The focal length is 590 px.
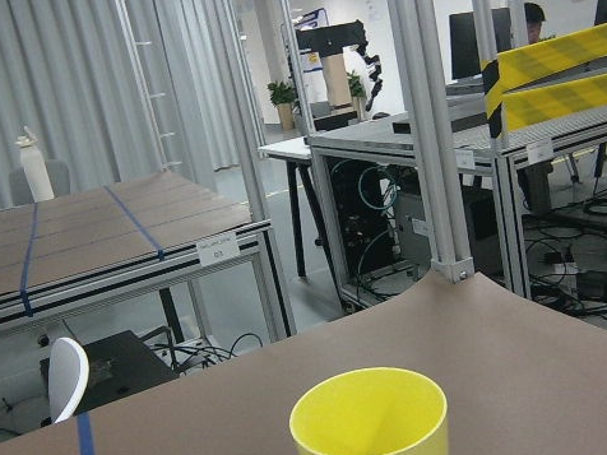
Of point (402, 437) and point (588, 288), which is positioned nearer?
point (402, 437)

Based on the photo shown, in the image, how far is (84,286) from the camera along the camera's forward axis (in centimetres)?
108.7

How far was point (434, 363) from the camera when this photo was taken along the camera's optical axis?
498 mm

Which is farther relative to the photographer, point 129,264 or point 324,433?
point 129,264

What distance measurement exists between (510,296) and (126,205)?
4.415 ft

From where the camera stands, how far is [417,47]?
1.843 ft

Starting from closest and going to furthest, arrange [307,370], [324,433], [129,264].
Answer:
[324,433] < [307,370] < [129,264]

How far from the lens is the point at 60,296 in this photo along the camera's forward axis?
3.526 ft

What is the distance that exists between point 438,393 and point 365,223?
2364 mm

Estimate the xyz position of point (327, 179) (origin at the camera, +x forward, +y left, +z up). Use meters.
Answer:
(2.505, -0.100, 0.206)

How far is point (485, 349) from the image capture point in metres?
0.501

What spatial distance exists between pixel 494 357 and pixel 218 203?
1.069 meters

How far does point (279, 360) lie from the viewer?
55.5 cm

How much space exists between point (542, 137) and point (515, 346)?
1.133 meters

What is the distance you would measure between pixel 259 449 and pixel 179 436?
0.075 meters

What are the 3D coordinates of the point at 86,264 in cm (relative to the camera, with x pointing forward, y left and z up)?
(114.8, 41.7, -7.1)

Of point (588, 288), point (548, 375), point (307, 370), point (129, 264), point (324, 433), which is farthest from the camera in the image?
point (588, 288)

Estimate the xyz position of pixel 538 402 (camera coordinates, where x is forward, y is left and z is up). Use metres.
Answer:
(0.420, -0.166, -0.123)

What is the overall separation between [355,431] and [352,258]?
7.666 feet

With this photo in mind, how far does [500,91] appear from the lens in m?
1.409

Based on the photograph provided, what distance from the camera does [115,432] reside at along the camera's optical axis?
1.614 ft

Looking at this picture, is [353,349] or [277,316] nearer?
[353,349]

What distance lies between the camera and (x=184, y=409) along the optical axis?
50.6 centimetres
